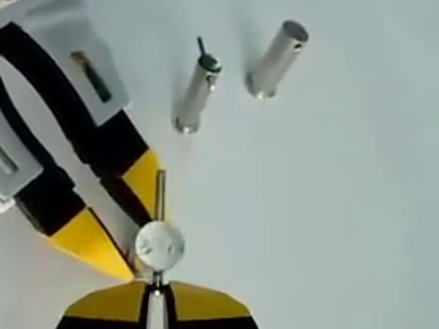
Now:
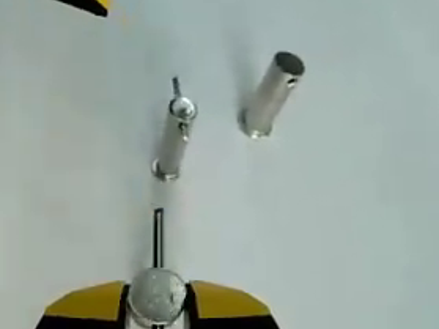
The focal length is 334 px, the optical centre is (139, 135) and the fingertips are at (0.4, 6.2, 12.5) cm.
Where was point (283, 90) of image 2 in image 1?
[290, 54]
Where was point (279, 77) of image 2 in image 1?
[287, 42]
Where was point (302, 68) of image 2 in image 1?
[306, 36]
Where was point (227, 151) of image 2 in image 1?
[236, 109]
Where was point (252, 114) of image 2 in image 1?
[258, 76]
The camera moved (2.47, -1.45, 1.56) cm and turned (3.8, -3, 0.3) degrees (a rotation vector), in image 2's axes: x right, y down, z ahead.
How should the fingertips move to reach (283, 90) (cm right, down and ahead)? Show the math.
Match in image 1: (290, 54)
Lens distortion: too large to triangulate
Depth ~ 17.9 cm
Right of the camera ~ 8.3 cm
Down from the camera ~ -2.6 cm
From the fingertips = (right, down, depth) - fingertips = (8.3, -2.6, 17.9) - (0.4, 6.2, 12.5) = (7.9, -8.8, 5.4) cm
Would the fingertips close on that exact spot? no
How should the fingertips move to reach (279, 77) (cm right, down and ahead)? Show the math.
Match in image 1: (287, 42)
Lens distortion: too large to triangulate
Depth ~ 17.4 cm
Right of the camera ~ 7.8 cm
Down from the camera ~ -3.2 cm
From the fingertips = (right, down, depth) - fingertips = (7.8, -3.2, 17.4) - (0.4, 6.2, 12.5) = (7.4, -9.4, 4.9) cm
Would the fingertips close on that exact spot? no
